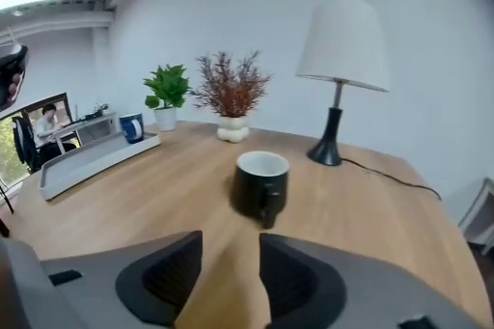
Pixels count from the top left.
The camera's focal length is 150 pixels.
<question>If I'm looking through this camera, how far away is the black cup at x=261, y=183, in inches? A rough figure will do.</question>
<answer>Looking through the camera, the black cup at x=261, y=183 is about 7 in away.</answer>
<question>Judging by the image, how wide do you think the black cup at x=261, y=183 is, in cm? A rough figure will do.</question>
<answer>Edge to edge, the black cup at x=261, y=183 spans 7 cm.</answer>
